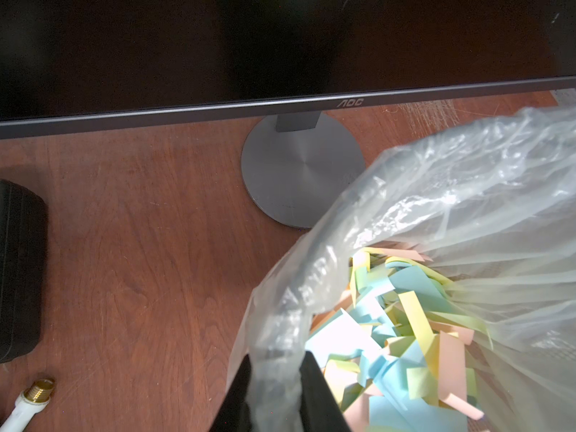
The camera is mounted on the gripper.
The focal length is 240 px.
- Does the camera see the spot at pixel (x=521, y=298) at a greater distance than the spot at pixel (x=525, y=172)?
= Yes.
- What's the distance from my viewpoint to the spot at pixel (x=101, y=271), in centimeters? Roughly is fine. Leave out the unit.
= 30
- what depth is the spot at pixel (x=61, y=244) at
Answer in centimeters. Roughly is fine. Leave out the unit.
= 30
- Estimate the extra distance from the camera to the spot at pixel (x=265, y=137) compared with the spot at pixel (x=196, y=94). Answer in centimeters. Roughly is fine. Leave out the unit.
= 19
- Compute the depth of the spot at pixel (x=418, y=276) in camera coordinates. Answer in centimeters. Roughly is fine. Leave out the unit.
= 20
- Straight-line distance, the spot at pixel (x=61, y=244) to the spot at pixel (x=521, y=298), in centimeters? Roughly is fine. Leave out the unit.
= 47
